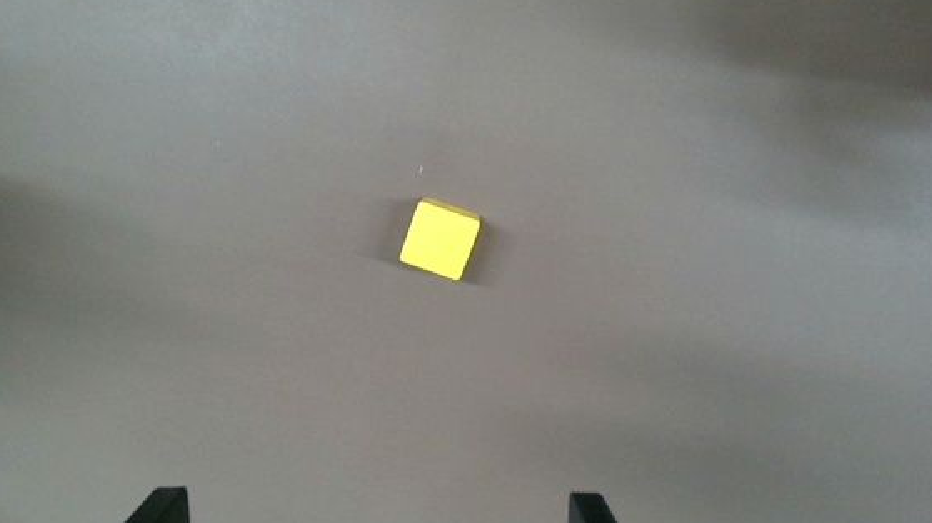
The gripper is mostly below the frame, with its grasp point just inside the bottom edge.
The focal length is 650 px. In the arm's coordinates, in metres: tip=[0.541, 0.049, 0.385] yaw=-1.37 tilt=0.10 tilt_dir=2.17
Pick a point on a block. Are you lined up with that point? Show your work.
Block: at (444, 230)
Where the gripper would land: (454, 273)
Gap right in the image ~ -0.005 m
Gap up in the image ~ 0.041 m
Image right, in the arm's axes = (cos(yaw), sin(yaw)) = (cos(-1.37), sin(-1.37)) = (0.199, -0.980)
Image up, in the arm's axes = (-sin(yaw), cos(yaw)) = (0.980, 0.199)
Move = gap right * image right + gap up * image up = -0.005 * (0.199, -0.980) + 0.041 * (0.980, 0.199) = (0.039, 0.013) m
Target = tip + move = (0.541, 0.049) + (0.039, 0.013) = (0.580, 0.062) m
Length of the move = sqrt(0.039**2 + 0.013**2) = 0.041 m
Lined up (within 0.02 m)? 0.041 >= 0.02, so no
